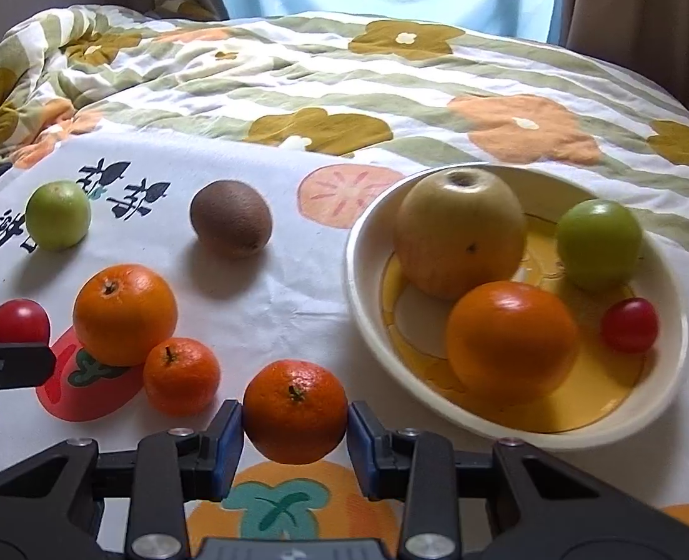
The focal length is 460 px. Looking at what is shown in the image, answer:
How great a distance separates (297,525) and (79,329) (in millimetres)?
149

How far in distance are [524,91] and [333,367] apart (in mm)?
848

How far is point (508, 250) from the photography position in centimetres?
22.1

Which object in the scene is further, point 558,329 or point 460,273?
point 460,273

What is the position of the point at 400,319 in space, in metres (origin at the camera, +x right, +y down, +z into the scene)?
(0.030, 0.020, 0.246)

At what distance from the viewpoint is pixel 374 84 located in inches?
34.57

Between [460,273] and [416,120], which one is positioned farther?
[416,120]

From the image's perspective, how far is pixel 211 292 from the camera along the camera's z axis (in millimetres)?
273

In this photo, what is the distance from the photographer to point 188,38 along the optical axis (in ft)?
3.579

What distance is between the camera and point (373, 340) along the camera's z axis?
20.2 cm

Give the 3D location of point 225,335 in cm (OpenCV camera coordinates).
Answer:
(-6.5, 3.0, 25.0)

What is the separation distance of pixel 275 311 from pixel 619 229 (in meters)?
0.202

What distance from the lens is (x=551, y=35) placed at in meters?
1.246

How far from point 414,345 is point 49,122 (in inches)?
41.69

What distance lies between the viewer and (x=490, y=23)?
4.352ft

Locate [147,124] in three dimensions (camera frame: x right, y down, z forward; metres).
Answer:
(-0.398, -0.326, 0.861)

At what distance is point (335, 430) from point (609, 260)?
19.0 centimetres

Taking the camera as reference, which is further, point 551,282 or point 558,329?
point 551,282

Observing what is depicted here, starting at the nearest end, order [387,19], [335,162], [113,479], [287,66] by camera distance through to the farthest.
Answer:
[113,479] → [335,162] → [287,66] → [387,19]

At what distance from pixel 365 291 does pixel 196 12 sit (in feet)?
5.479

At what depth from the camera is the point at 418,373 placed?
0.221 meters

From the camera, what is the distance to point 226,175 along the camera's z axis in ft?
1.174

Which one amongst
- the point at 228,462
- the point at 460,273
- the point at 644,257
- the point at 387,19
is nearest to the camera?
the point at 228,462
